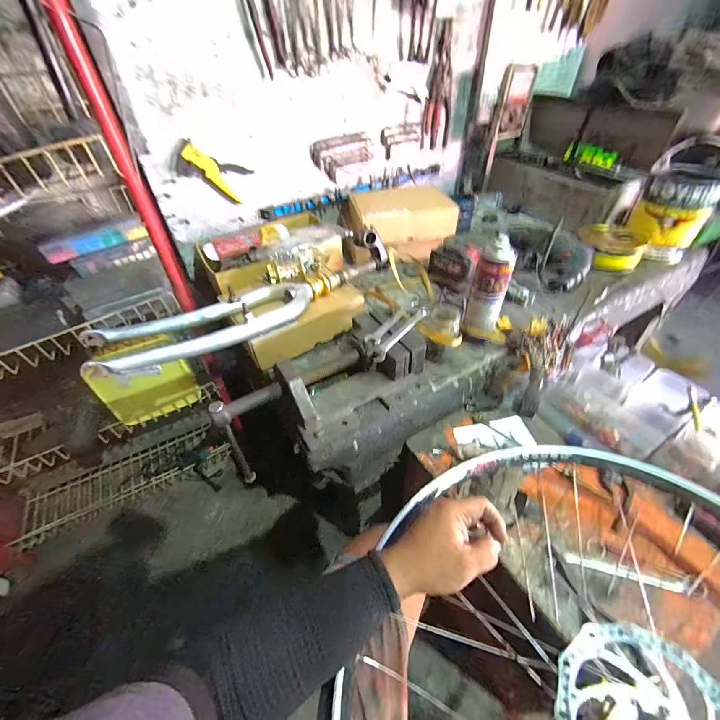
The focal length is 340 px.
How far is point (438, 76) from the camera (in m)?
0.961
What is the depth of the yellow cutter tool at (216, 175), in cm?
80.6
